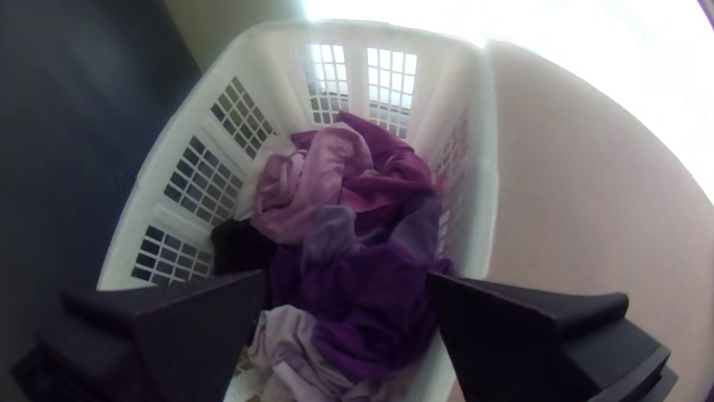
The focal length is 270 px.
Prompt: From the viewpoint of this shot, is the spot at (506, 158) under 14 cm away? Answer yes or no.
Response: no

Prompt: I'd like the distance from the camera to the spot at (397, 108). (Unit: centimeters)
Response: 47 cm

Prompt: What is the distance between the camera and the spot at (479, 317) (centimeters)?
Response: 7 cm

